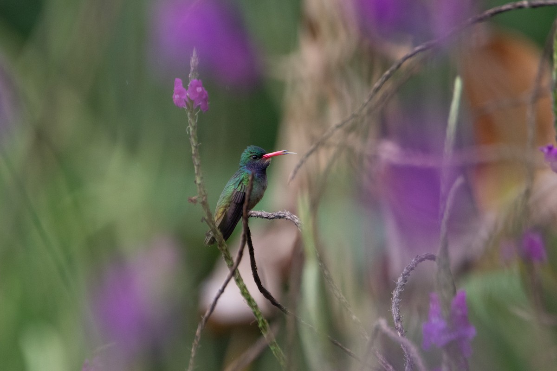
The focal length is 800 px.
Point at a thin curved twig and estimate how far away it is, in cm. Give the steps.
Position in the image: (256, 275)
Opposite edges: (245, 223), (284, 313)
Apparent span = √((284 - 245)² + (313 - 223)²) = 98 px
Physical span ≈ 6.0 cm
Distance from the camera = focal length × physical span / apparent span = 800 × 6.0 / 98 = 49.0 cm
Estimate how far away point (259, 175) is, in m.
0.548
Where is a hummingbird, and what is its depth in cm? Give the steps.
Position in the image: (239, 189)
Opposite edges: (208, 245), (265, 151)
Apparent span = √((265 - 208)² + (245 - 151)²) = 110 px
Physical span ≈ 7.4 cm
Distance from the camera = focal length × physical span / apparent span = 800 × 7.4 / 110 = 53.8 cm
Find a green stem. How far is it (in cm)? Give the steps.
Position in the image: (222, 240)
Opposite edges: (186, 109), (281, 365)
Apparent span = √((281 - 186)² + (365 - 109)²) = 273 px
Physical span ≈ 15.8 cm
Distance from the camera = focal length × physical span / apparent span = 800 × 15.8 / 273 = 46.3 cm
